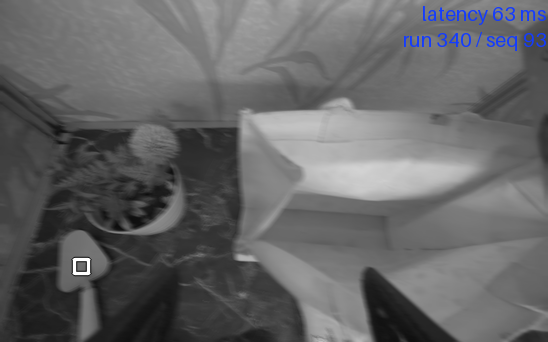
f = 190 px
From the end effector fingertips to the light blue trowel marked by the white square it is 420 millimetres.
